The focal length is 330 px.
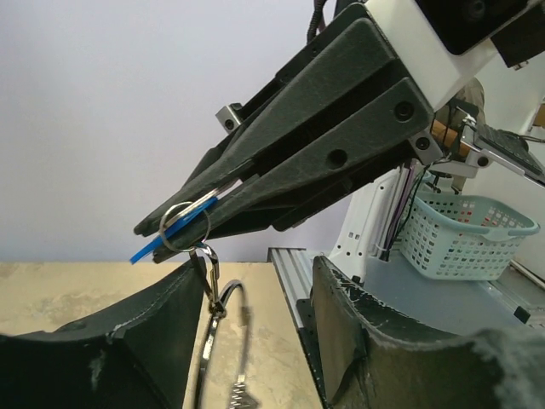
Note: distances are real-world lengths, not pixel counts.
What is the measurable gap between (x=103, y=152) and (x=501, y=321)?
2.994 ft

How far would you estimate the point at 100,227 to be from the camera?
0.721 metres

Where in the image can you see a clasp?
[213, 274]

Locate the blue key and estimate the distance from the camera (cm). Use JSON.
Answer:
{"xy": [153, 247], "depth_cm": 12.1}

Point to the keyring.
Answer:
(248,336)

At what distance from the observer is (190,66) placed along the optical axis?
0.627 metres

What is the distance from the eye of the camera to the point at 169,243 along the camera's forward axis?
119mm

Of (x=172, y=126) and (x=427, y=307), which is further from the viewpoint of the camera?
(x=427, y=307)

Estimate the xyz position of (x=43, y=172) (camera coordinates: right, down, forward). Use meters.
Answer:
(-0.465, -0.069, 0.654)

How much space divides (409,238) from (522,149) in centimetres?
31.6

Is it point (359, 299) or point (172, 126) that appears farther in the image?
point (172, 126)

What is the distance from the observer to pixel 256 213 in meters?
0.173

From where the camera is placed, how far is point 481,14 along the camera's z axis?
4.85 inches

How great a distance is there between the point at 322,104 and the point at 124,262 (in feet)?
2.323

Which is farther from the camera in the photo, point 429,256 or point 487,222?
point 487,222

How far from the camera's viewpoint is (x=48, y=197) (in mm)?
674

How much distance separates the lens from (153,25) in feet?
1.930

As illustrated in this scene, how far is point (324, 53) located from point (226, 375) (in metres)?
0.505

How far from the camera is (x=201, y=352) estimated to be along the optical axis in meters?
0.543

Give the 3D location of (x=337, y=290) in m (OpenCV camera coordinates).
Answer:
(0.019, 0.025, 0.101)
